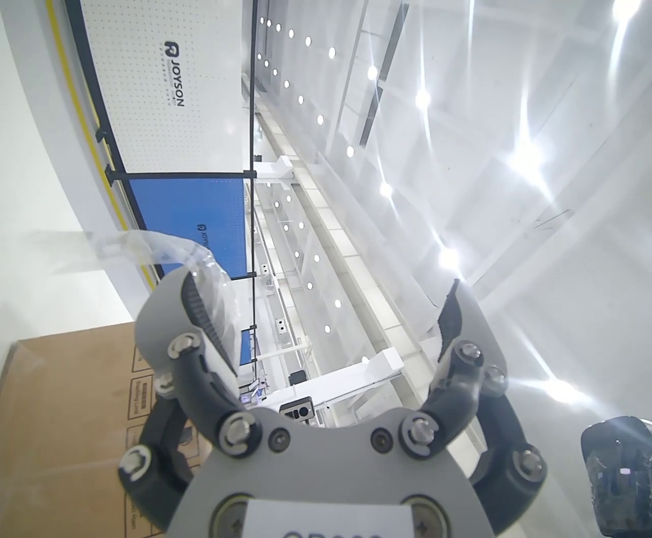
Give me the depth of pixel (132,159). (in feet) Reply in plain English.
It's roughly 6.1 ft from the lens.
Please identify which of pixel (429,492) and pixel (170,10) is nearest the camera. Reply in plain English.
That would be pixel (429,492).
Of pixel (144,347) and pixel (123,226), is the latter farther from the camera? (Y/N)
Y
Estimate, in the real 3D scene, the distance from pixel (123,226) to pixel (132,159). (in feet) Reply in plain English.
About 1.9 ft.
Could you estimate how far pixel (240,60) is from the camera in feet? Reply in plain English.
Its depth is about 5.5 ft.
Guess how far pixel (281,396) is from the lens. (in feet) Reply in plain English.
Pixel (281,396) sits about 19.9 ft away.
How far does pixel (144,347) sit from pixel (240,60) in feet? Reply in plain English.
Around 7.5 ft.
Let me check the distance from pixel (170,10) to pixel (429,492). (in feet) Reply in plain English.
Around 7.7 ft, point to point.
